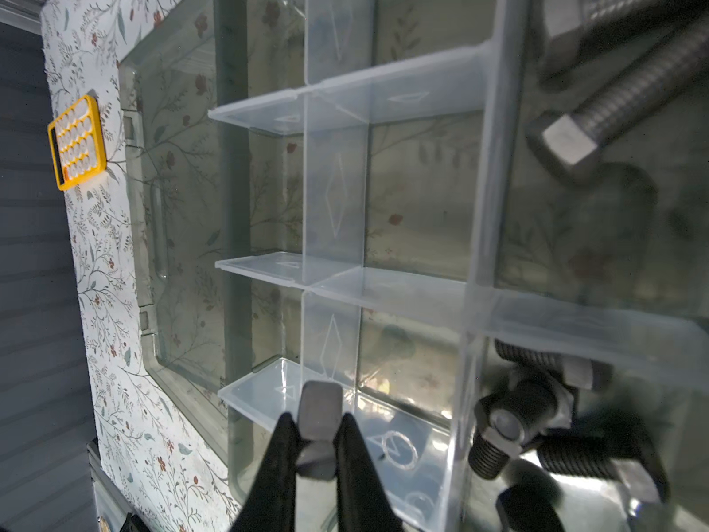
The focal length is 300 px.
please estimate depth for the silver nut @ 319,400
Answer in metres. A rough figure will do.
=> It's 0.09m away.
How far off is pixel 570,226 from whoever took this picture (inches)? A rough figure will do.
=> Close to 5in.
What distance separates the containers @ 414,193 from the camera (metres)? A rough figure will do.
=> 0.15m, roughly.
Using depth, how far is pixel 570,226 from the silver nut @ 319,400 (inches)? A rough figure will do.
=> Best guess: 4in.
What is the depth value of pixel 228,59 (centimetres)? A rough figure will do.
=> Depth: 15cm.
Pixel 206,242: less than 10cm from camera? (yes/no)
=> no
